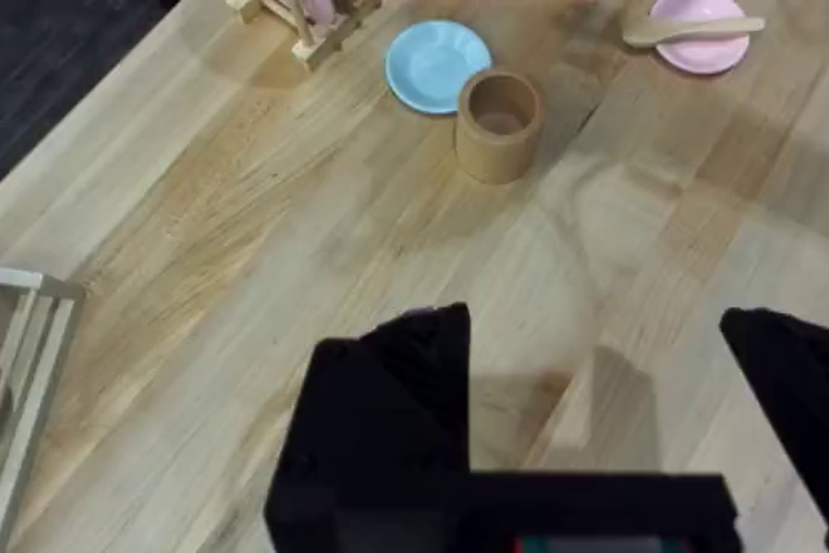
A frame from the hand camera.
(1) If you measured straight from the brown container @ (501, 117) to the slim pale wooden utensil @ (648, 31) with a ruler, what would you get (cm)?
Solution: About 14 cm.
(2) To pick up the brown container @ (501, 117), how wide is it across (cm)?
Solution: About 5 cm.
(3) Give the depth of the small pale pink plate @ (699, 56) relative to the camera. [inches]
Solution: About 17 in.
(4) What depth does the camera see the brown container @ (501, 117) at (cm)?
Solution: About 40 cm.
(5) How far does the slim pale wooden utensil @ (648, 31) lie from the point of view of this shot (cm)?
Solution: About 42 cm.
